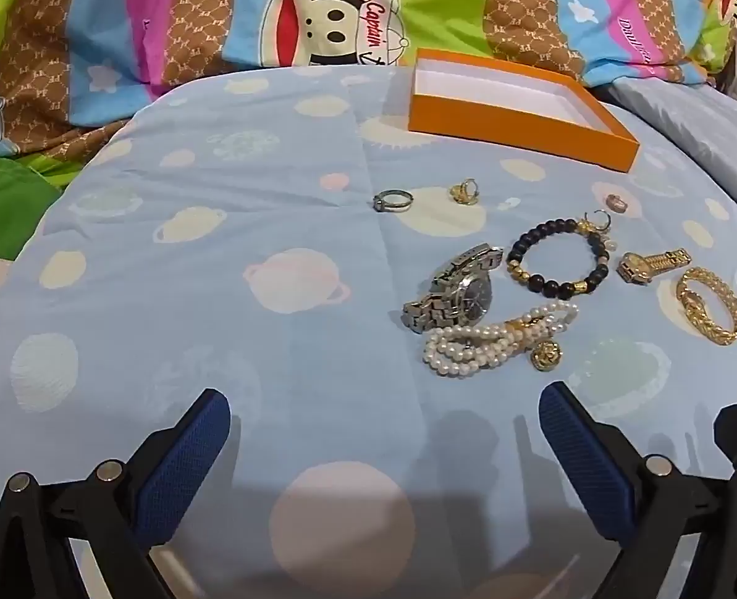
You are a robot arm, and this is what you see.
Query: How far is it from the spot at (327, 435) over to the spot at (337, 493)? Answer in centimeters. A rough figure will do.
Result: 2
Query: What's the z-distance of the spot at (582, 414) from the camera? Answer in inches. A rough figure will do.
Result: 3
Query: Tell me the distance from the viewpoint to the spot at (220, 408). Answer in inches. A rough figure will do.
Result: 4
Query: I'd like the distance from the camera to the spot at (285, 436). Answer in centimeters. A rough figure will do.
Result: 13
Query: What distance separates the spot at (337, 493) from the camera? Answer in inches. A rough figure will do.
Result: 5
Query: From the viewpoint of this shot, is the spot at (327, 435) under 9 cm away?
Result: No.
